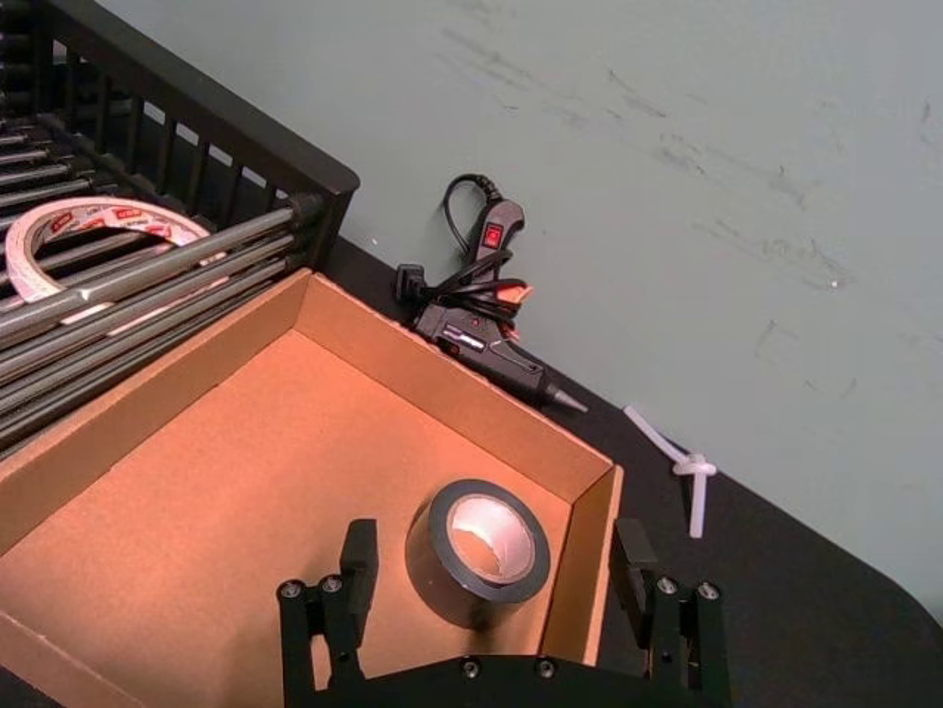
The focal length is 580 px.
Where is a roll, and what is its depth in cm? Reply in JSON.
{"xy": [476, 542], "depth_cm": 28.0}
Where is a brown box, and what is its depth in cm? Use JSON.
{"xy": [211, 483], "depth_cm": 24.2}
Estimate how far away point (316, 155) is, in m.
0.305
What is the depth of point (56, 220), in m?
0.281
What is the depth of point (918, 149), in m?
0.294
